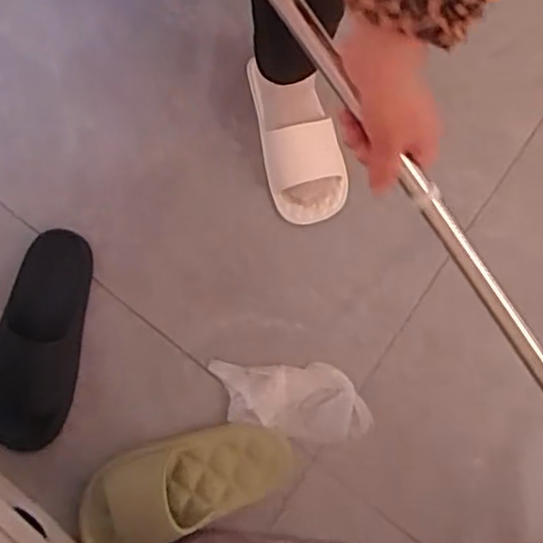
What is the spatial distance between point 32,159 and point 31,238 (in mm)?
119

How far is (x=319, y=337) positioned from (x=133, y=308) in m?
0.24

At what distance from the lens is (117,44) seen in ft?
2.88

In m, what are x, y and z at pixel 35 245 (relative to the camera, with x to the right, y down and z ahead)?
(-0.310, -0.033, 0.780)

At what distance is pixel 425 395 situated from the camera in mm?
824

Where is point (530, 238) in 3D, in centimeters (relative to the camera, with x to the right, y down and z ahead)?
(35.5, -5.1, 90.8)

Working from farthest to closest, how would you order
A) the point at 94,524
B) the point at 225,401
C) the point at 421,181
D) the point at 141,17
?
1. the point at 141,17
2. the point at 225,401
3. the point at 94,524
4. the point at 421,181

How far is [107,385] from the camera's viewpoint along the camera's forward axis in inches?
30.73

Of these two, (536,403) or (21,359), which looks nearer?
(21,359)

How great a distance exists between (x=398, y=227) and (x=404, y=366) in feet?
0.59

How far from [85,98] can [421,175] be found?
0.57 metres

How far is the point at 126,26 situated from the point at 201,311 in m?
0.45

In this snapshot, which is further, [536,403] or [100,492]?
[536,403]

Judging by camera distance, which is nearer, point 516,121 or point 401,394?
point 401,394

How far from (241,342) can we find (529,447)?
0.36 metres

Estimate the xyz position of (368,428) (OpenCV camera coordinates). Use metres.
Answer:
(0.117, 0.191, 0.813)

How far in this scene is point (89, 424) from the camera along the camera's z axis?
0.77 m

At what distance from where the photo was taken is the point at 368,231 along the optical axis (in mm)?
850

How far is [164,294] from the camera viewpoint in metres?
0.81

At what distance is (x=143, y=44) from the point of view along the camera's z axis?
88.4 cm

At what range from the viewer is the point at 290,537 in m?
0.76

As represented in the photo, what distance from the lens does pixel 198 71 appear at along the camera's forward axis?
0.88 m

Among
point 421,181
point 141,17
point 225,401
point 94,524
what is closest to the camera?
point 421,181
